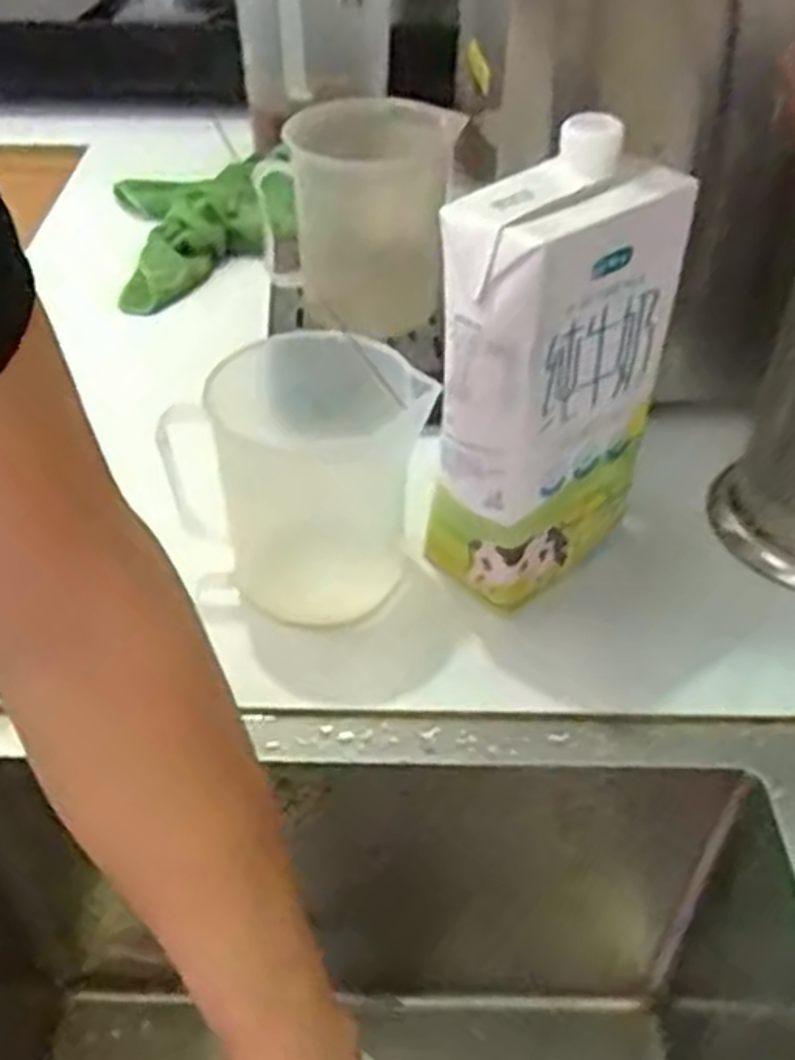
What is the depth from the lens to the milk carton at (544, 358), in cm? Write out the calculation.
Edges: (591, 111), (490, 606)
Physical size across the line of sight ≈ 23.4 cm
Apparent size = √((591 − 490)² + (606 − 111)²) = 505 px
Focal length ≈ 1000 px
Depth = focal length × physical size ÷ apparent size = 1000 × 23.4 ÷ 505 = 46.3 cm
